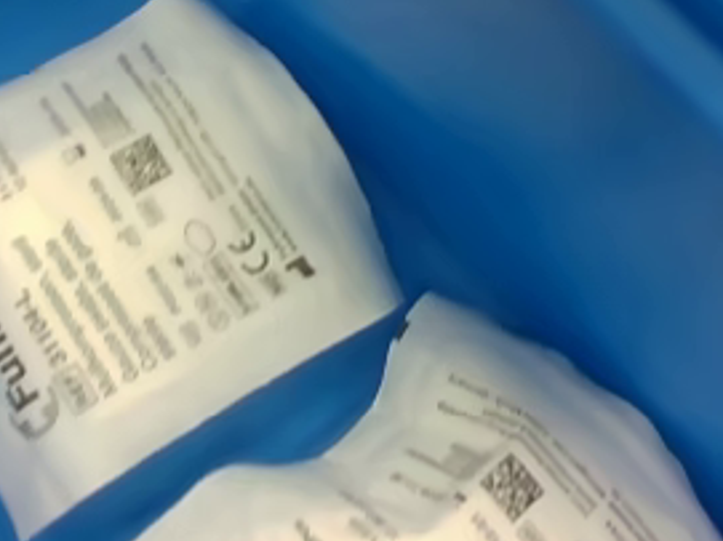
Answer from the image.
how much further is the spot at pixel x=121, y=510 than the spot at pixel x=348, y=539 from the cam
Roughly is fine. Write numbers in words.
forty-one millimetres

